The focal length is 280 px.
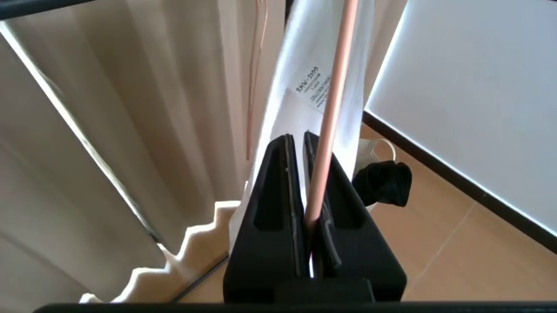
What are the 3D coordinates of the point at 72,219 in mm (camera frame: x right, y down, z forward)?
(-599, 185, 832)

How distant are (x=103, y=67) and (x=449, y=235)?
1.587 m

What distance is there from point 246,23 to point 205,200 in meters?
0.800

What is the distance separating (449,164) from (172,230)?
1.500 meters

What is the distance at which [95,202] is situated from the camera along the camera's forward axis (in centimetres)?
84.9

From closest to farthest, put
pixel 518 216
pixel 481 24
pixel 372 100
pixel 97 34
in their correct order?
pixel 97 34 < pixel 481 24 < pixel 518 216 < pixel 372 100

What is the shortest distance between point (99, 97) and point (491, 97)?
4.935 feet

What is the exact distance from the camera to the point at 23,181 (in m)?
0.667

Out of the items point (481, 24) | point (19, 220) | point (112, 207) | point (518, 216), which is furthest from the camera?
point (518, 216)

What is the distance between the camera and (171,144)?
947 mm

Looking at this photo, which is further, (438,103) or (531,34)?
(438,103)

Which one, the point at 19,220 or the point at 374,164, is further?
the point at 374,164

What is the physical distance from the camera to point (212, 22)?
0.723 m

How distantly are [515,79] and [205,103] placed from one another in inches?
48.86

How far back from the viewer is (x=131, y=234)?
104.3cm

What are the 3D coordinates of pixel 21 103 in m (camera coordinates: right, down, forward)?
(-0.513, -0.108, 0.570)

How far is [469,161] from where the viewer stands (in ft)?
4.889

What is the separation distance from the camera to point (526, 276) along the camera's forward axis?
50.23 inches

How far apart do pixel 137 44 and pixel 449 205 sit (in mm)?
1614

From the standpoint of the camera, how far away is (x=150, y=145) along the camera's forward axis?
35.26 inches

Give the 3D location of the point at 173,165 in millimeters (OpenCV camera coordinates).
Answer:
(-367, 31, 1021)

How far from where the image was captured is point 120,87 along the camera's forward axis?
0.699 meters

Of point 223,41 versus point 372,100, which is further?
point 372,100
